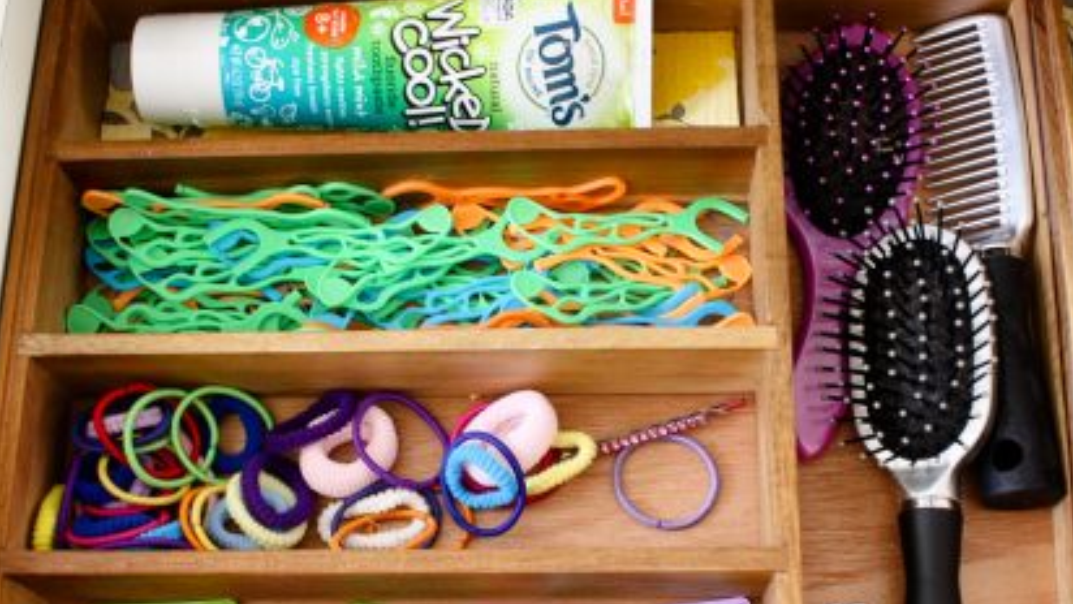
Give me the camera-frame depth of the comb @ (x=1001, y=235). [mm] 718 mm
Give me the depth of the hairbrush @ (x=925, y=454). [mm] 693 mm
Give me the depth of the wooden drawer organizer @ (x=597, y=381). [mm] 718 mm
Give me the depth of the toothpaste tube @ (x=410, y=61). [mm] 713 mm
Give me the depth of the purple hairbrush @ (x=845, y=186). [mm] 726 mm
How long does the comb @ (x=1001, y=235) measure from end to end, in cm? 15.4 cm
